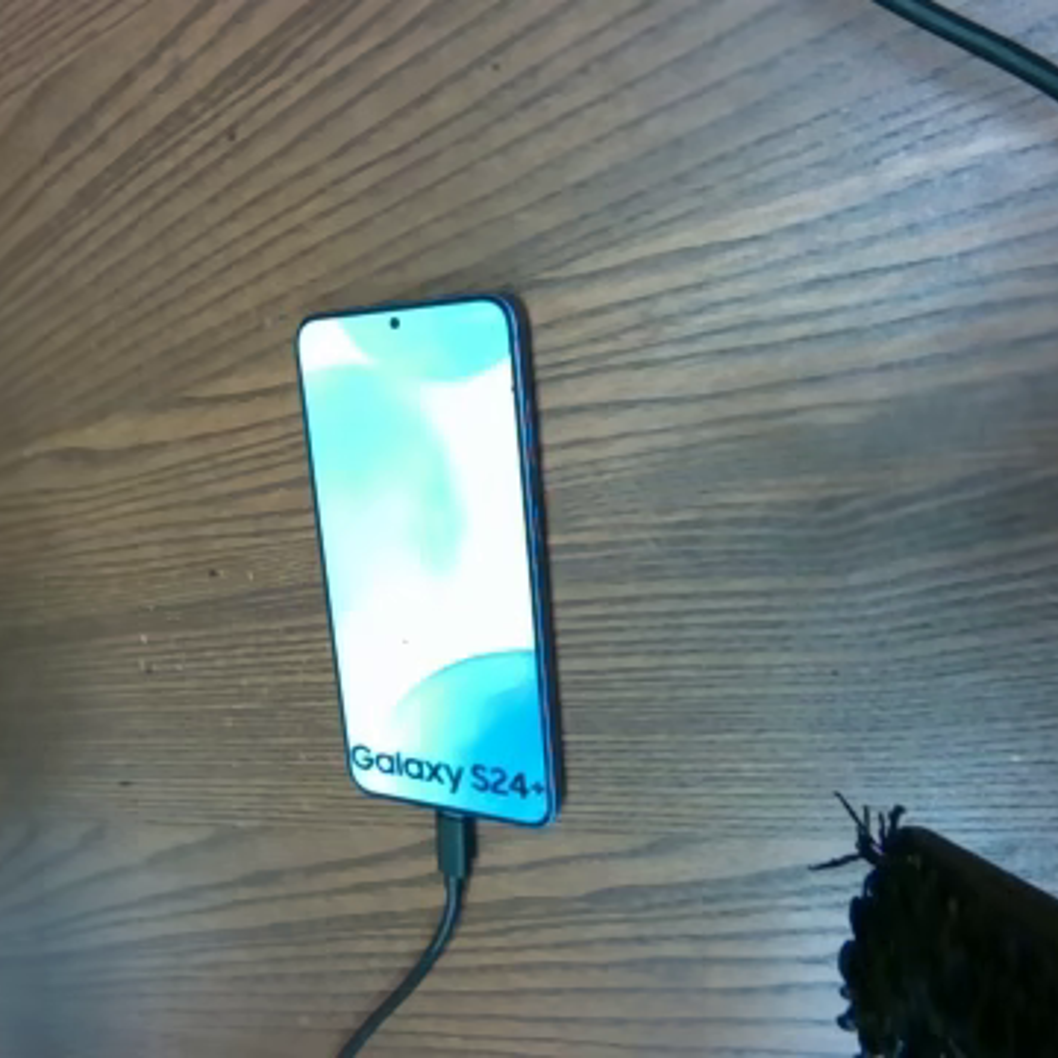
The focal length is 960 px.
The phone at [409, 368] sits 0.276 meters from the camera.
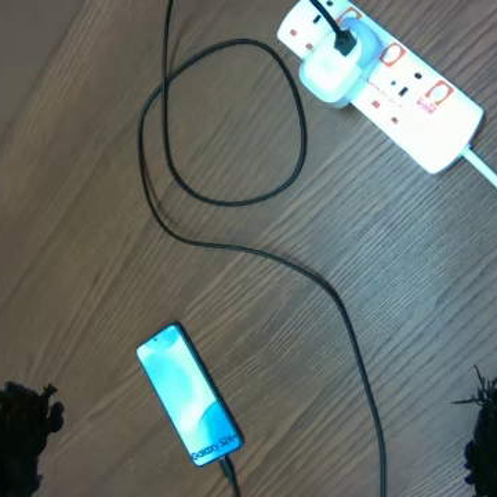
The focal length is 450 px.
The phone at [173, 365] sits 0.525 meters from the camera.
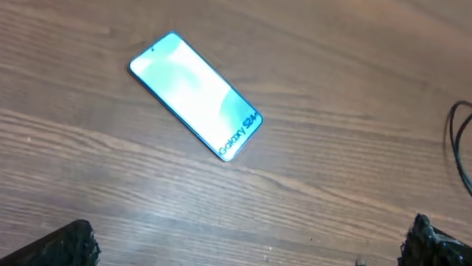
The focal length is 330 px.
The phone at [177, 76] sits 0.380 meters from the camera.
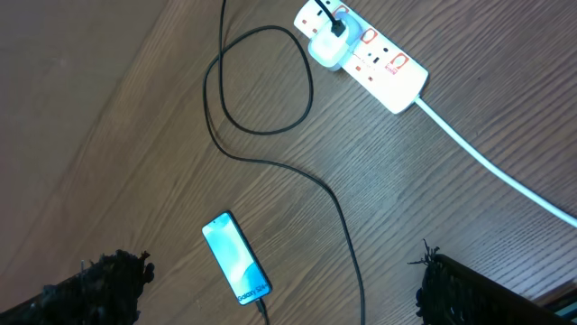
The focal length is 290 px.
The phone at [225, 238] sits 0.525 meters from the camera.
